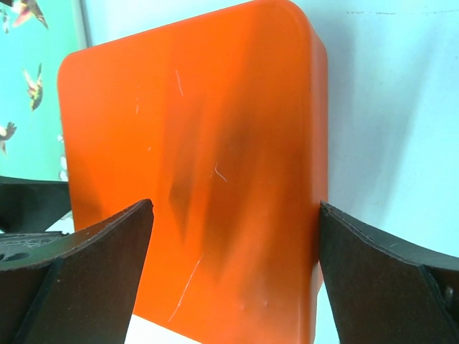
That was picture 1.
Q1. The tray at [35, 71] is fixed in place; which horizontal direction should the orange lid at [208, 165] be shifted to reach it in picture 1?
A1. Left.

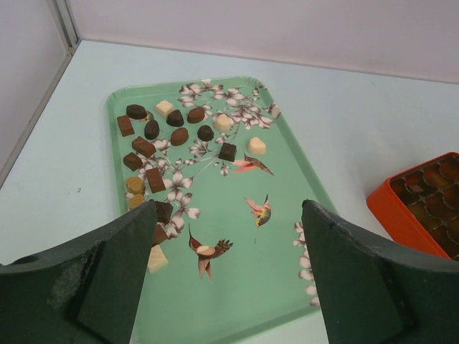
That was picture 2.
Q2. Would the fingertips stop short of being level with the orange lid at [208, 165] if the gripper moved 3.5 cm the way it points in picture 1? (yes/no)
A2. No.

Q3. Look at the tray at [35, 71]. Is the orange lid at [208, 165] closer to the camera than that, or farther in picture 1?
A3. Closer.

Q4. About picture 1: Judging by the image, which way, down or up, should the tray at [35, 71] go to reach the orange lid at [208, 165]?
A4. Down.

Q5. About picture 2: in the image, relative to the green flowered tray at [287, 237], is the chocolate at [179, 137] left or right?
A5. Left.

